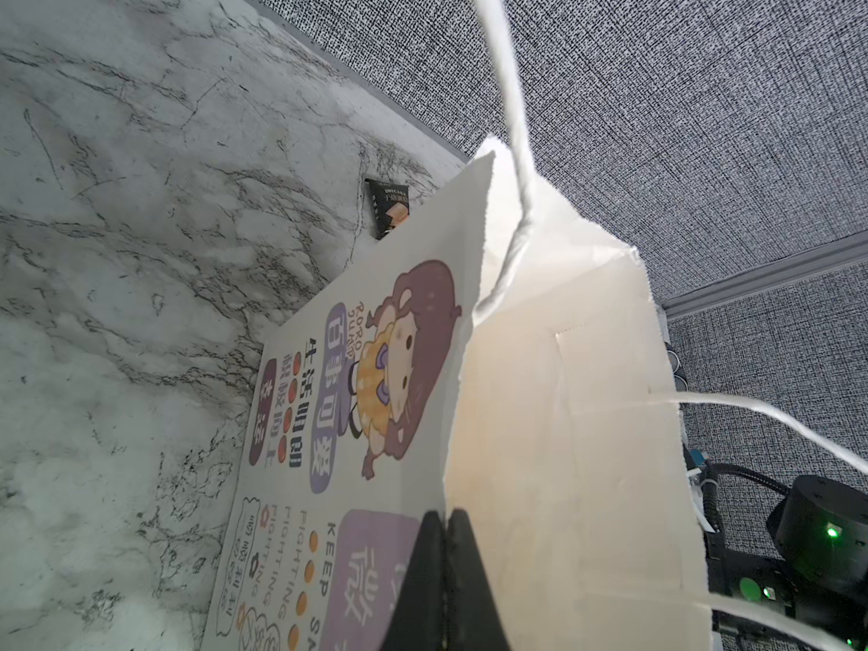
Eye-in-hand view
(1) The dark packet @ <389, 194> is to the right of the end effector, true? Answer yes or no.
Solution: no
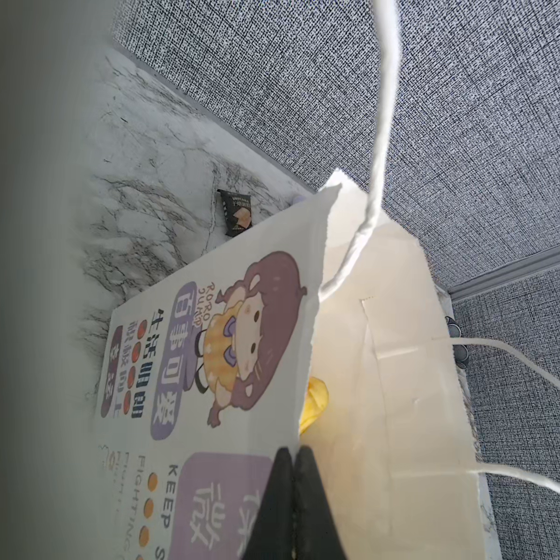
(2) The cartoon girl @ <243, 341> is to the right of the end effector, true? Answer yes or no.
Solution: no
